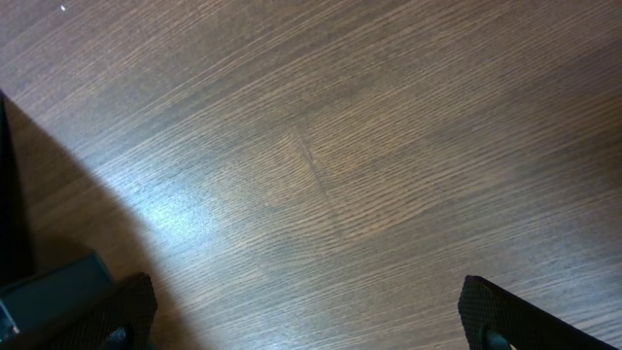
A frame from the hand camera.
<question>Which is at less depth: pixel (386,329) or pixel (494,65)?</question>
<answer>Pretty sure it's pixel (494,65).</answer>
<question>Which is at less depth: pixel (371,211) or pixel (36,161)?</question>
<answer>Pretty sure it's pixel (371,211).</answer>
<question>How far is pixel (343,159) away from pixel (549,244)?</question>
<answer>About 15.9 cm.</answer>
